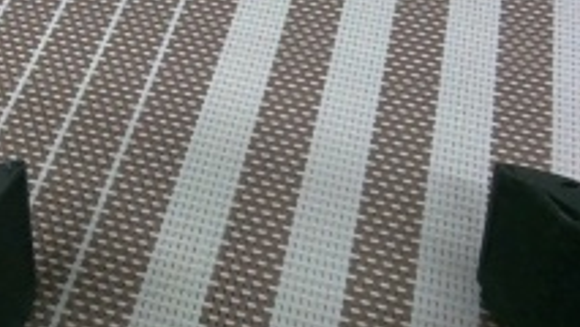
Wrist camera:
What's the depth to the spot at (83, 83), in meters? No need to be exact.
Around 0.12m.

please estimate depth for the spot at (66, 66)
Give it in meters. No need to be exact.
Around 0.12m.

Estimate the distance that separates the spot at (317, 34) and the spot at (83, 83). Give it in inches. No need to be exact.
Around 2in.

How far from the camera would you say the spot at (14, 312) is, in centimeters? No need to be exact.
Around 8cm.

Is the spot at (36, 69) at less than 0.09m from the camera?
No.

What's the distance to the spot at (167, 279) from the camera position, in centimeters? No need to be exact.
Around 10cm.

